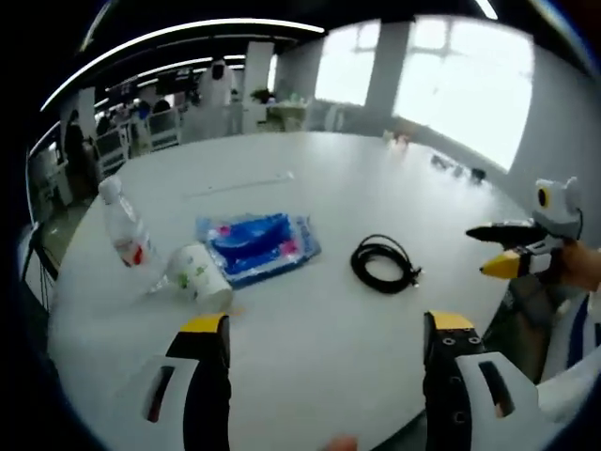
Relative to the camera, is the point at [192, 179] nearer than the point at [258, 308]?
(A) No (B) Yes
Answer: A
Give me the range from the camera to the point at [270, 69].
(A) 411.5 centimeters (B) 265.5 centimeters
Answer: A
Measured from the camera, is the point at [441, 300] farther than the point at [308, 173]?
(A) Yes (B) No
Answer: B
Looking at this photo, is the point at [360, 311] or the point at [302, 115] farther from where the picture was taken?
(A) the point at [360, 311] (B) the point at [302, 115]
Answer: B
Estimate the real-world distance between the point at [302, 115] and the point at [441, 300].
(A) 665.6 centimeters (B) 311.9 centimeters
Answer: B
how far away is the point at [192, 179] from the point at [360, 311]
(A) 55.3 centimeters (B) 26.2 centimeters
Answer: A
